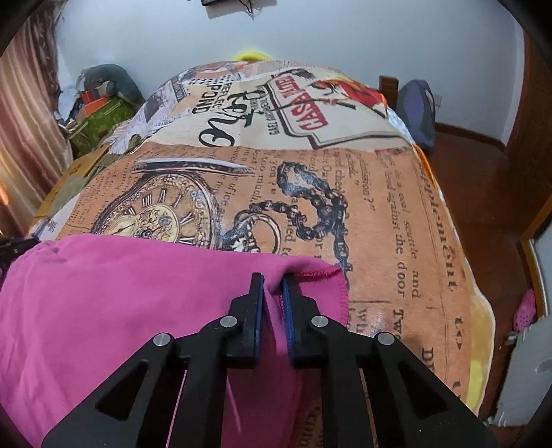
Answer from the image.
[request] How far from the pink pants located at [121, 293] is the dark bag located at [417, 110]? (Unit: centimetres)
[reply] 139.8 centimetres or so.
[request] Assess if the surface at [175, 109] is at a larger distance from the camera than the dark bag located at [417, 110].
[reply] no
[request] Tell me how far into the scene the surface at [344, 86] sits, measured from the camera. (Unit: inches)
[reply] The depth is 13.0 inches.
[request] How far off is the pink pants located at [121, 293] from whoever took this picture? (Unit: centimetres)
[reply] Approximately 11.3 centimetres.
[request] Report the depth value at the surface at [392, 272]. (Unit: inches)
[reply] 4.6 inches or so.
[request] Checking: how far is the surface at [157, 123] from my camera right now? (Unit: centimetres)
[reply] Roughly 44.0 centimetres from the viewpoint.
